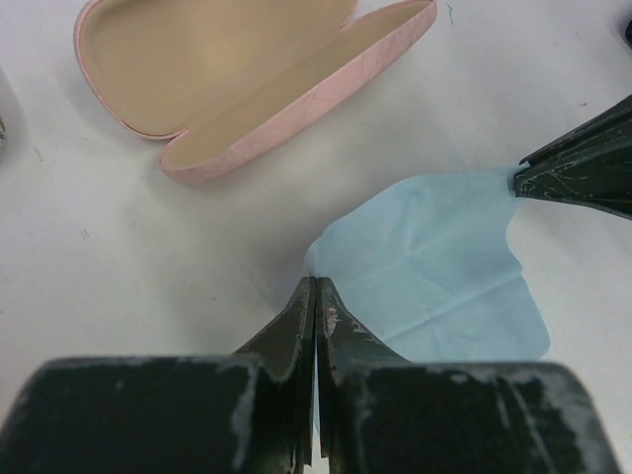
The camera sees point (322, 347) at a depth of 8.2 centimeters.
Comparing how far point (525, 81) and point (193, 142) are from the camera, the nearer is point (193, 142).
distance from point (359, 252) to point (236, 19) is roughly 13.2 centimeters
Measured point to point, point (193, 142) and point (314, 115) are 6.2 centimeters apart.
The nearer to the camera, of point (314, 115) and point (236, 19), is point (314, 115).
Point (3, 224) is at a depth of 16.1 centimeters.
